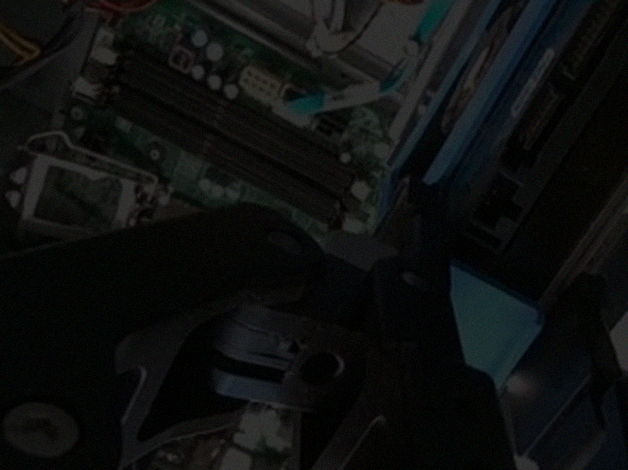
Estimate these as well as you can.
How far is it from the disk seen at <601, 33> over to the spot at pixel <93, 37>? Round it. 34 centimeters
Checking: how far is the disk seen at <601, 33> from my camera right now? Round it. 13 centimeters
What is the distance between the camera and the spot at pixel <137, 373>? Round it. 9 centimeters
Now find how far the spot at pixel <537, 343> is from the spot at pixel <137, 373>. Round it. 8 centimeters
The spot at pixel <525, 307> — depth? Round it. 14 centimeters
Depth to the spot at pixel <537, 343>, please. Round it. 14 centimeters
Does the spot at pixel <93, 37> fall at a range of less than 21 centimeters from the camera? nope
